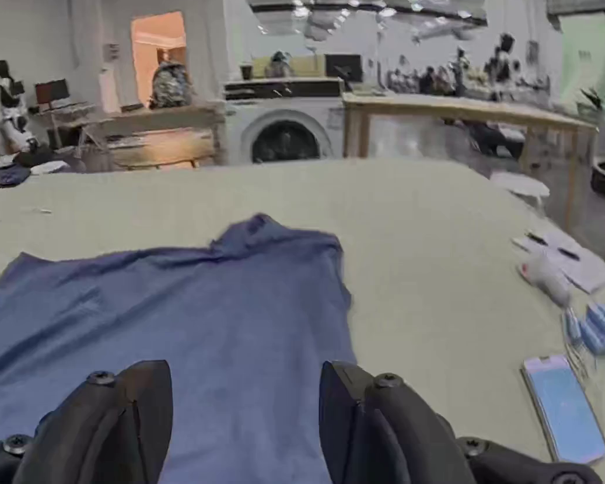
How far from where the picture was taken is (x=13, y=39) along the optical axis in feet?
10.595

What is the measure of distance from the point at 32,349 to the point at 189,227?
16.03 inches

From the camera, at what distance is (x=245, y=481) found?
245 millimetres

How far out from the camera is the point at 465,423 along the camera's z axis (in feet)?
0.958

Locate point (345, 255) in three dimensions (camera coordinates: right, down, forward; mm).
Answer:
(77, 24, 586)

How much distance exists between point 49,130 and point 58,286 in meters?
5.797

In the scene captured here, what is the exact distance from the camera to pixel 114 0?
4714mm

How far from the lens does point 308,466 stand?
259mm

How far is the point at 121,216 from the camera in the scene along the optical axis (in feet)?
2.357

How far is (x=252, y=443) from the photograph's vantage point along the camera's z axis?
278 millimetres

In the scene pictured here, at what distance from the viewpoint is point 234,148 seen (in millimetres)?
1609

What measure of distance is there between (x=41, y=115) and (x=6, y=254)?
18.044ft

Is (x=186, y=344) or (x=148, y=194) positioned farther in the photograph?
(x=148, y=194)

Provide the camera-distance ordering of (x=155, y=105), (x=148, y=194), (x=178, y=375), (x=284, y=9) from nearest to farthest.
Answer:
1. (x=178, y=375)
2. (x=148, y=194)
3. (x=155, y=105)
4. (x=284, y=9)

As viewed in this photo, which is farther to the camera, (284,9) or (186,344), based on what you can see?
(284,9)

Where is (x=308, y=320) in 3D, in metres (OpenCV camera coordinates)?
(0.009, 0.101, 0.424)

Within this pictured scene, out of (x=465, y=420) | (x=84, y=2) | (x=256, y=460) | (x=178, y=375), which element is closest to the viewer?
(x=256, y=460)

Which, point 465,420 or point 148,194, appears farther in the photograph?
point 148,194

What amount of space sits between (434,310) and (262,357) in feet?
0.825

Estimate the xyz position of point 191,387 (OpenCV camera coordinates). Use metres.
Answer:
(-0.117, 0.163, 0.331)

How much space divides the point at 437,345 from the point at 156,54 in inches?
284.43

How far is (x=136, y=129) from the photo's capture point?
1610 mm

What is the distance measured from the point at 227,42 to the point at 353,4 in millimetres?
3833
